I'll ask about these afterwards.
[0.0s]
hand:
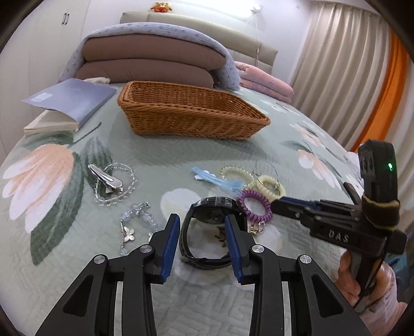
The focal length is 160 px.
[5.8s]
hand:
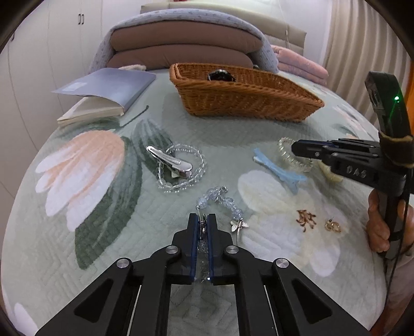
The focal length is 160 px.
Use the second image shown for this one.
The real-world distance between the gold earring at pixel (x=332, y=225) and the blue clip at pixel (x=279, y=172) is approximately 0.09 meters.
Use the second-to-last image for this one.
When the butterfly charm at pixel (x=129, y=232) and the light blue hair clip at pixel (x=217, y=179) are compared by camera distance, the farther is the light blue hair clip.
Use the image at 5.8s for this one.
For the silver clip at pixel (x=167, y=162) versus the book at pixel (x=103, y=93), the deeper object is the book.
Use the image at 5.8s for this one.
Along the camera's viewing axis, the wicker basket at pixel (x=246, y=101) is 0.21 meters out.
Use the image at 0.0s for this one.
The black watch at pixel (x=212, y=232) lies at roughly 0.16 meters from the camera.
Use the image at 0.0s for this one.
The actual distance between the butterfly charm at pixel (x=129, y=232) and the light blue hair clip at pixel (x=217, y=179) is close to 0.13 meters.
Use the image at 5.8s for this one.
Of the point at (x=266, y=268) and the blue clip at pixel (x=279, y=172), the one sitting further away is the blue clip at pixel (x=279, y=172).
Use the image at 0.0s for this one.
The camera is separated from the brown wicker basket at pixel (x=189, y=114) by 0.22 meters.
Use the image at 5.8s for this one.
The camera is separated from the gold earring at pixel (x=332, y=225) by 0.13 meters.
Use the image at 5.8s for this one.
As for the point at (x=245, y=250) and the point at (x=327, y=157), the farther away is the point at (x=327, y=157).
